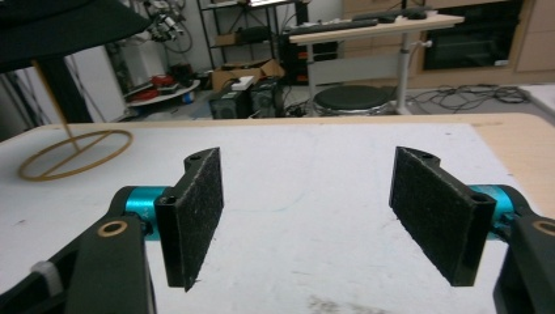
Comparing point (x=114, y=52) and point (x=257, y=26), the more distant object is point (x=257, y=26).
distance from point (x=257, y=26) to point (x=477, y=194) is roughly 11.0 feet
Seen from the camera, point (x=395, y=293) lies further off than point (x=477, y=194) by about 0.4 feet.
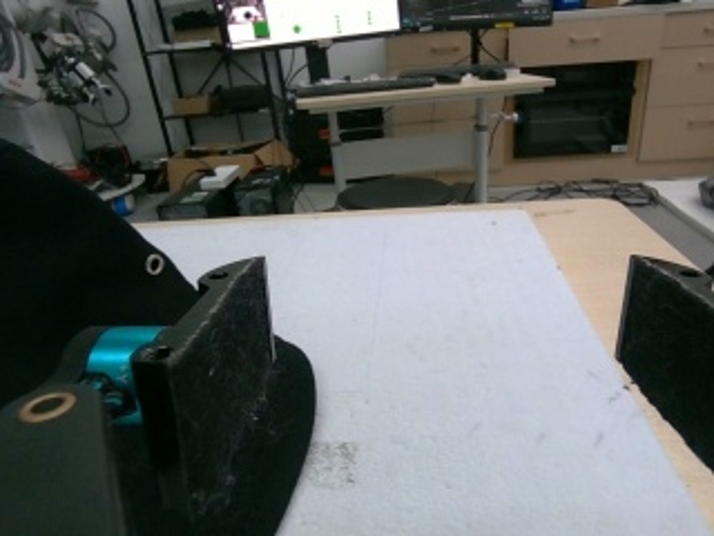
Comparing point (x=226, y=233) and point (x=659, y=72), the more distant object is point (x=659, y=72).
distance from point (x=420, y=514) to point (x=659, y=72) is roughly 9.4 feet
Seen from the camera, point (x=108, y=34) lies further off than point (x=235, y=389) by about 10.2 feet.
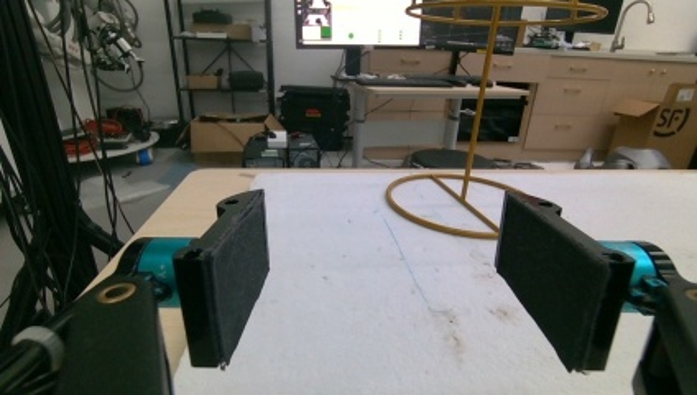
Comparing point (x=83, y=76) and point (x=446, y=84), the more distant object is point (x=83, y=76).
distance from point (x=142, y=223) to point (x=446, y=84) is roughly 5.2 feet
